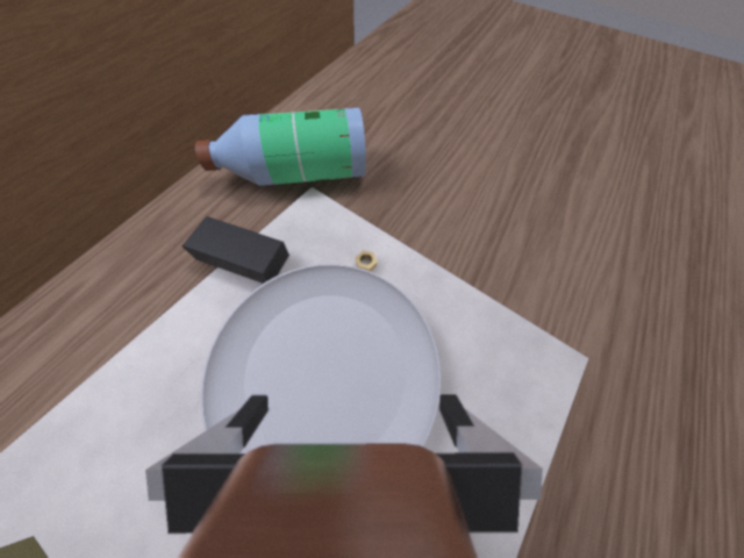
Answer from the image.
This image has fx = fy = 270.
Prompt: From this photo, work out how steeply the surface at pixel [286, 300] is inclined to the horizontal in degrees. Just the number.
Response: 27

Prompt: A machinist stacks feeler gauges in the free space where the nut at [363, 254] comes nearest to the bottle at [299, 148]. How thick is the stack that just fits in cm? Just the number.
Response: 9.6

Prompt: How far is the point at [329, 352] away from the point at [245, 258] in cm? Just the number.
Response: 11.3

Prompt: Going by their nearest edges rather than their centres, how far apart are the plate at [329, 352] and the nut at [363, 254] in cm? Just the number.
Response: 1.0

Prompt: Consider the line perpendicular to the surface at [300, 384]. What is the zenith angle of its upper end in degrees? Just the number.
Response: 0

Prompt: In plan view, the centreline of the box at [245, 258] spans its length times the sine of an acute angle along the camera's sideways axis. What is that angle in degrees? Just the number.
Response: 74

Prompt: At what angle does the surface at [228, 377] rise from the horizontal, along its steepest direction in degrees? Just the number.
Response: 30

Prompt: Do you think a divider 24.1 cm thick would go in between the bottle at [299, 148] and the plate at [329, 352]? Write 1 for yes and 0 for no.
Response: 0

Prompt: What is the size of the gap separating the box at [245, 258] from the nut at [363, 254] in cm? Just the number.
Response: 6.7

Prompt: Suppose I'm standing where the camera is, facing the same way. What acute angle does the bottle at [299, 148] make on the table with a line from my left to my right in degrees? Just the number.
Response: 9

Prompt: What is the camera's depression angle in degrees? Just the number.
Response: 63

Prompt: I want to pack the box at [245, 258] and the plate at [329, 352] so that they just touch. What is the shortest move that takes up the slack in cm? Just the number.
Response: 0.5

